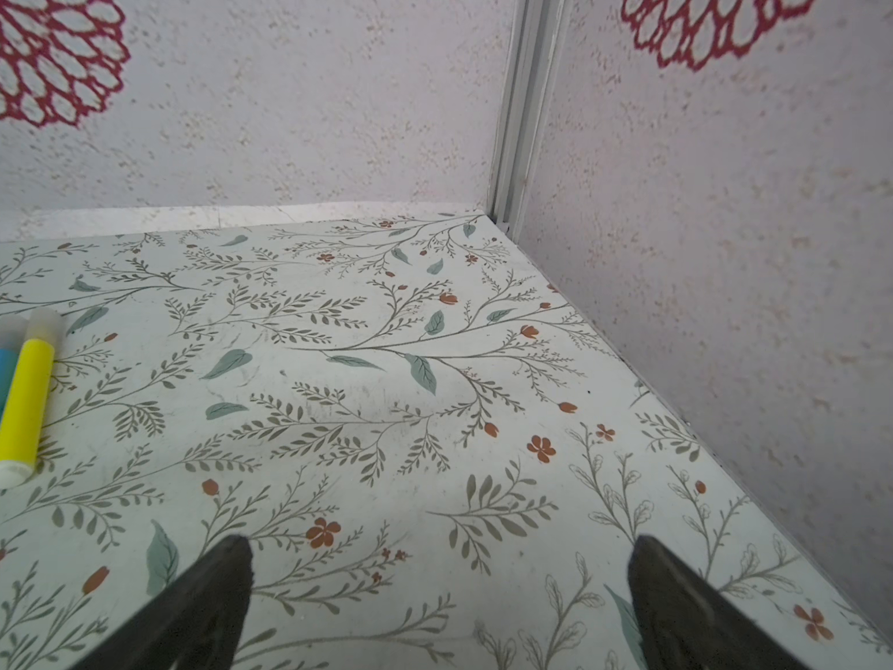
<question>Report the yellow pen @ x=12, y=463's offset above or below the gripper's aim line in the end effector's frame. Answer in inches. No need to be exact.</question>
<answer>2 down</answer>
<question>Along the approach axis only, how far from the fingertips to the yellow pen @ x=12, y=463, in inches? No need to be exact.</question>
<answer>3</answer>
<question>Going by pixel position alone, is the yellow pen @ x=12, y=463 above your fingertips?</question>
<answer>yes</answer>
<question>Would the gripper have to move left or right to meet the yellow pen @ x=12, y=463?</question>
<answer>left</answer>
